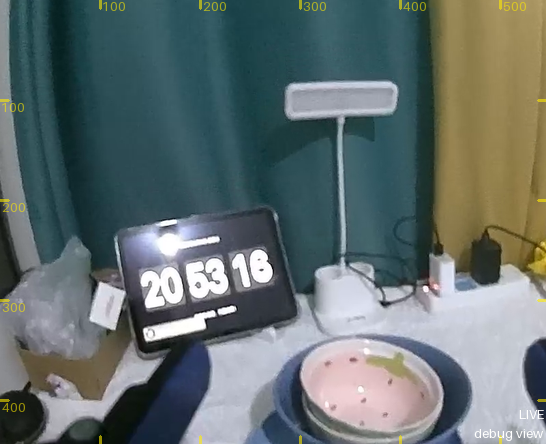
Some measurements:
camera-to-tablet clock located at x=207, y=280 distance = 59.3cm.
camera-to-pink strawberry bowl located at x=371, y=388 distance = 36.9cm.
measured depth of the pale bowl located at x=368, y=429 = 27.2cm.
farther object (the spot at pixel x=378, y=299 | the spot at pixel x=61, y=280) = The spot at pixel x=378, y=299.
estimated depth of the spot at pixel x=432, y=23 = 54.7cm.
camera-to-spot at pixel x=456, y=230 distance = 63.4cm.
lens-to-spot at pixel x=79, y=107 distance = 58.8cm.
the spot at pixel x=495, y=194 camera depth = 60.3cm.
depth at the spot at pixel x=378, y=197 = 64.6cm.
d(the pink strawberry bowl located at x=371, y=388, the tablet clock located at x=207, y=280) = 30.1cm.
